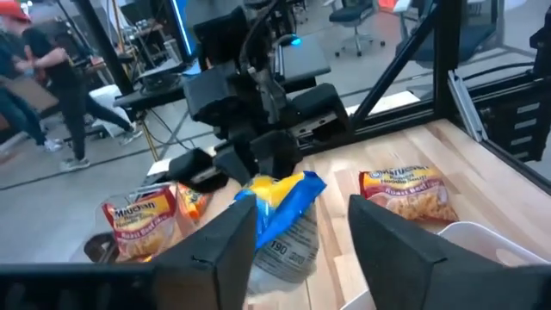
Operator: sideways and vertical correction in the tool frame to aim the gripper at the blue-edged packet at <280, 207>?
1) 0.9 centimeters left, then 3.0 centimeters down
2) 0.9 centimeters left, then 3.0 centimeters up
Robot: 1
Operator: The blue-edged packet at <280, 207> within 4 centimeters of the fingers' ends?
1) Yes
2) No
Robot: 2
